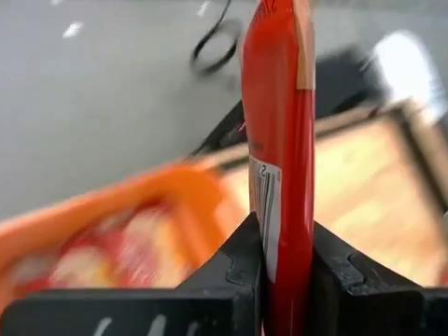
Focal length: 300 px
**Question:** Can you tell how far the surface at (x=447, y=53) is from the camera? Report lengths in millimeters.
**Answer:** 2718 mm

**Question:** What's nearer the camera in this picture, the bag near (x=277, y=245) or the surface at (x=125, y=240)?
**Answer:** The bag near (x=277, y=245)

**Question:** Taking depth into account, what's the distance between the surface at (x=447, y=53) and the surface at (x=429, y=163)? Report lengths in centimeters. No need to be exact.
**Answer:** 279 cm

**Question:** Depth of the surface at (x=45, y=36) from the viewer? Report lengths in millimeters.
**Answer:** 1248 mm

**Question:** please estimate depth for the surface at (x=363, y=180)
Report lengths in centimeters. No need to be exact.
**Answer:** 64 cm

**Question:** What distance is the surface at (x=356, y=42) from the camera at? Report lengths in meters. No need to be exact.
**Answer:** 2.15 m

